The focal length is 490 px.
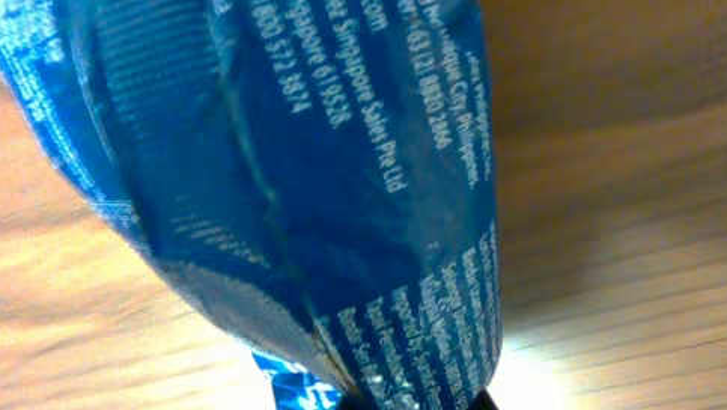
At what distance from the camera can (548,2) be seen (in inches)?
2.81

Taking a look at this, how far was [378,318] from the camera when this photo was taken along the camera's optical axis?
0.198 feet

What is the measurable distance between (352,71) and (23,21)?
0.04 metres

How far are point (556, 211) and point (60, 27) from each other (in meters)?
0.07

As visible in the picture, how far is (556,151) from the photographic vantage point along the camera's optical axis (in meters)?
0.08

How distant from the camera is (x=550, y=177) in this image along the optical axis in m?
0.08

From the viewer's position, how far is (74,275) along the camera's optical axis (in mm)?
103

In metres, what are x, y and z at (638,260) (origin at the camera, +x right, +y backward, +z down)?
(0.050, -0.084, 0.010)

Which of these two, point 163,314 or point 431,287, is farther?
point 163,314

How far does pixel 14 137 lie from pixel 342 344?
0.07 meters

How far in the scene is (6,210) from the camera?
0.324 feet

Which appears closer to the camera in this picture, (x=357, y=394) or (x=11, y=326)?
(x=357, y=394)

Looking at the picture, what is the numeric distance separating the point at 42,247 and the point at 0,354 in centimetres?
3.3

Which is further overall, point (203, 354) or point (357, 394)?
point (203, 354)

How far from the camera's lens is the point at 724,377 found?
9.0 centimetres

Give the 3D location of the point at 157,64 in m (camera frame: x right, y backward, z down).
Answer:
(-0.022, -0.054, -0.015)

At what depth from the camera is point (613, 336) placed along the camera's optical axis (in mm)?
91

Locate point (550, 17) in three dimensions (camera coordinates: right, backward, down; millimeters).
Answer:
(28, -72, -28)

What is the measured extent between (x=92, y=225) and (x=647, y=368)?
0.11 meters

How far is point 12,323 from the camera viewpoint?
4.32 inches
